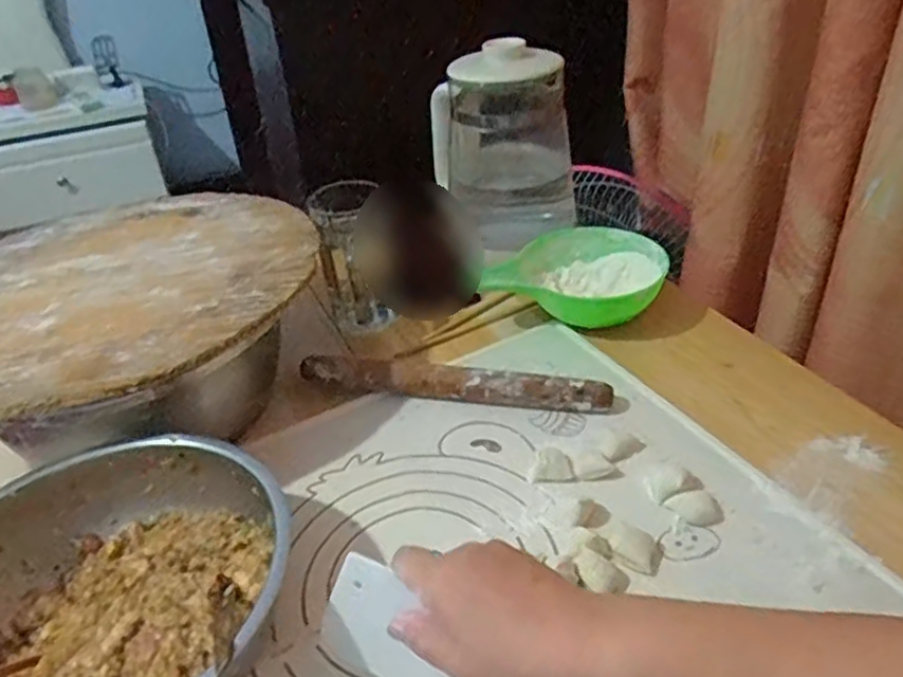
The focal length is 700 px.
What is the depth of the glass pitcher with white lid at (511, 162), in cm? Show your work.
Endpoints: (493, 39), (510, 255)
Actual size ≈ 25.1 cm
Size in the image = √((510 − 493)² + (255 − 39)²) = 217 px
Depth = focal length × actual size ÷ size in the image = 700 × 25.1 ÷ 217 = 81.0 cm
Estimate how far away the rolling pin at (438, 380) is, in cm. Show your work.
Endpoints: (300, 368), (614, 398)
Actual size ≈ 28.6 cm
Size in the image = √((614 − 300)² + (398 − 368)²) = 315 px
Depth = focal length × actual size ÷ size in the image = 700 × 28.6 ÷ 315 = 63.6 cm
